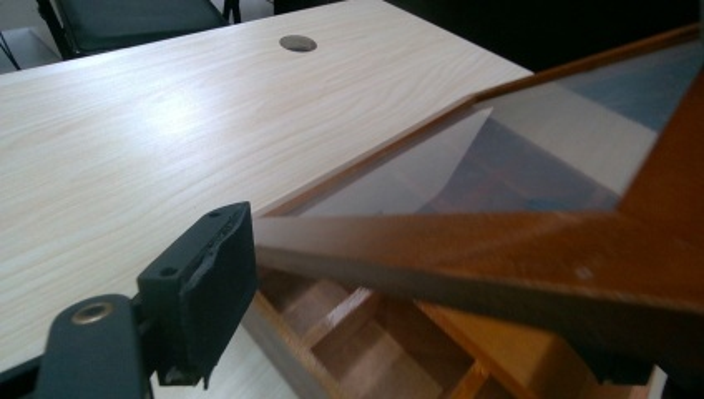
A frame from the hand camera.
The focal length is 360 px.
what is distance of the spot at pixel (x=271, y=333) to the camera 0.175 m.
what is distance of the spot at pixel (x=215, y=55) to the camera 0.425 m.
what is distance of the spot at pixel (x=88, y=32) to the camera 0.845 m.
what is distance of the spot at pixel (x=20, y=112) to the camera 0.312 m.
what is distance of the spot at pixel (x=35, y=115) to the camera 0.313 m.
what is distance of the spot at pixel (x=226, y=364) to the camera 0.201 m.
